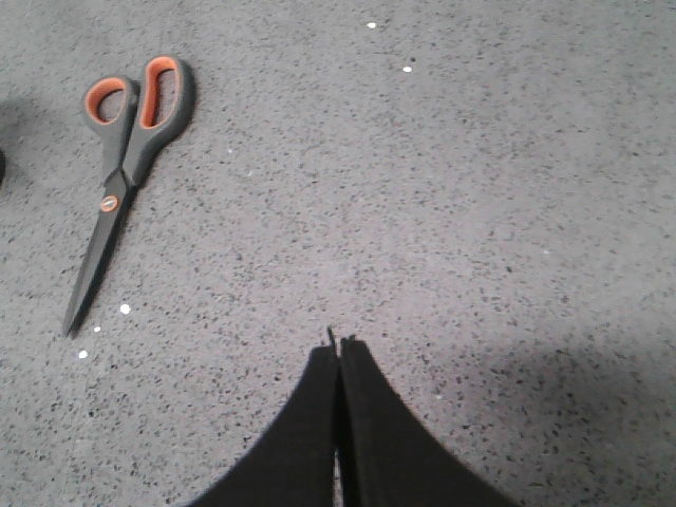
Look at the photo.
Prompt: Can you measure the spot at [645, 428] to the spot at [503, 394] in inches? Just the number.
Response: 2.1

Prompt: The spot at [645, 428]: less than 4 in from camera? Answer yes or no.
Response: No

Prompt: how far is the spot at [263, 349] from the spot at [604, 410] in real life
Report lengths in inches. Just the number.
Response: 6.0

